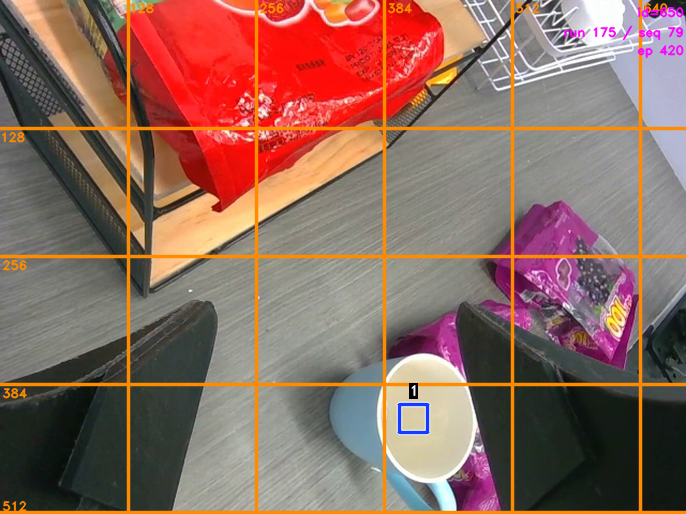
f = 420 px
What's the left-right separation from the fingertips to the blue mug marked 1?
Right 5.9cm.
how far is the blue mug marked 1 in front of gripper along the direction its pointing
3.5cm.
